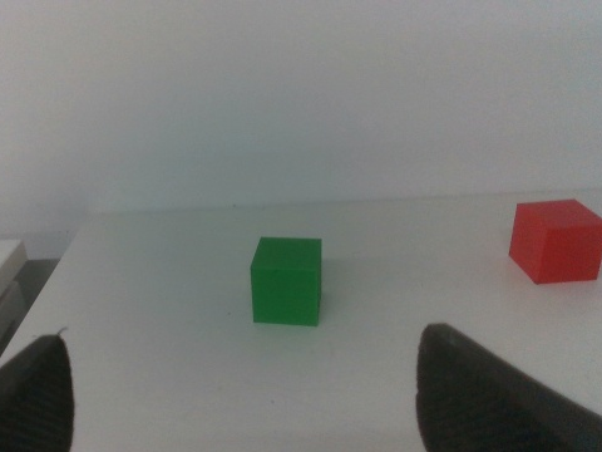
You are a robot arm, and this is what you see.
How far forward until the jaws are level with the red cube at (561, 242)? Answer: 32.1 cm
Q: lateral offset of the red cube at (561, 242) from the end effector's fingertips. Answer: Right by 26.5 cm
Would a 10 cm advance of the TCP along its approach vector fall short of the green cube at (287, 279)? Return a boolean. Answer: True
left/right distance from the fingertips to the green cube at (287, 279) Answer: Right by 4.4 cm
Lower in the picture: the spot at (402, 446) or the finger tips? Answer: The spot at (402, 446)
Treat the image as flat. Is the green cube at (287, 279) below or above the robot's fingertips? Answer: Above
